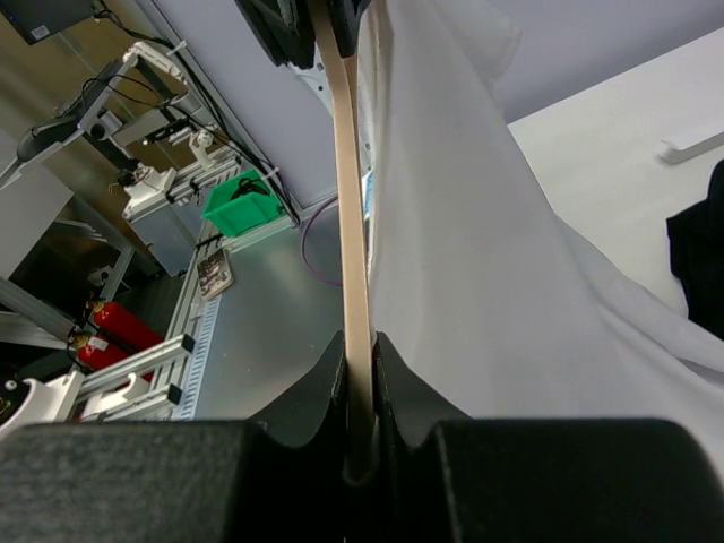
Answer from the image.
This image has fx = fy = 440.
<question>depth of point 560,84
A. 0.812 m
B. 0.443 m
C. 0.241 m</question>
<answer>A</answer>
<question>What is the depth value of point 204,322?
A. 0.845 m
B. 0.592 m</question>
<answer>A</answer>
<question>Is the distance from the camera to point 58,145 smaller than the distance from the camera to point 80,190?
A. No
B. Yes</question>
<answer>B</answer>
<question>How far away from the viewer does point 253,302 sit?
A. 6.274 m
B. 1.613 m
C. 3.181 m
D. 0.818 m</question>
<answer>D</answer>
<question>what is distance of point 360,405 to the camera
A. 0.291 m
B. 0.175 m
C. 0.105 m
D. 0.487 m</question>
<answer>C</answer>
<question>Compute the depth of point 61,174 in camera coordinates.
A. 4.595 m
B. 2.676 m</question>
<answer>B</answer>
